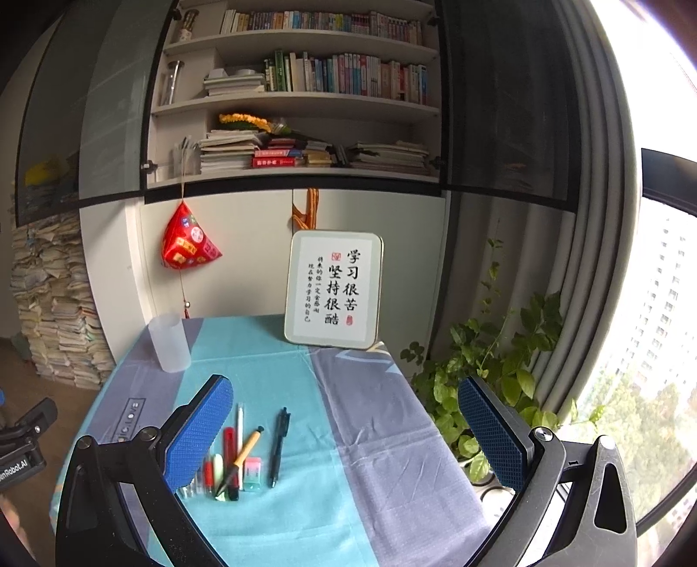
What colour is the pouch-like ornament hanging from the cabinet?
The hanging ornament is mostly red.
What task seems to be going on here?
It looks like the gripper is about to pick up or tidy the pens and other stationery on the table.
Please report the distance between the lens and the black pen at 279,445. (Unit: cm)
31.2
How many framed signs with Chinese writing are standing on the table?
There is one framed sign standing on the table.
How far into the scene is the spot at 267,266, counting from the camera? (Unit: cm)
82.0
